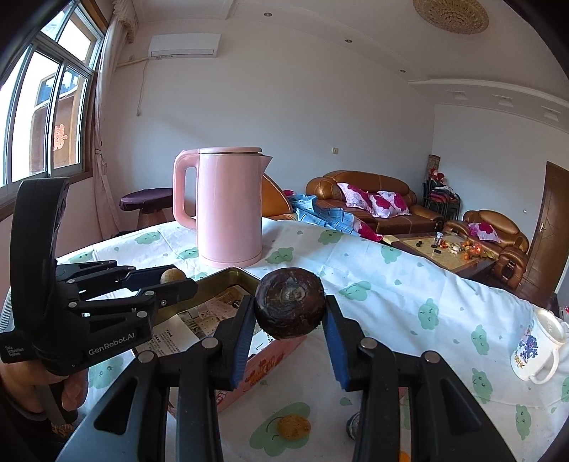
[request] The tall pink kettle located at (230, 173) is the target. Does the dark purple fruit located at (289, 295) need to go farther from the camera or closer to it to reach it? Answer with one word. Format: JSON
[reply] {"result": "farther"}
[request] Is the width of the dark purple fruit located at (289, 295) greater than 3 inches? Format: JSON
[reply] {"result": false}
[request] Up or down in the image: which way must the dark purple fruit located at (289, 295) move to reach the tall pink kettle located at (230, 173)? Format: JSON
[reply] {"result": "up"}
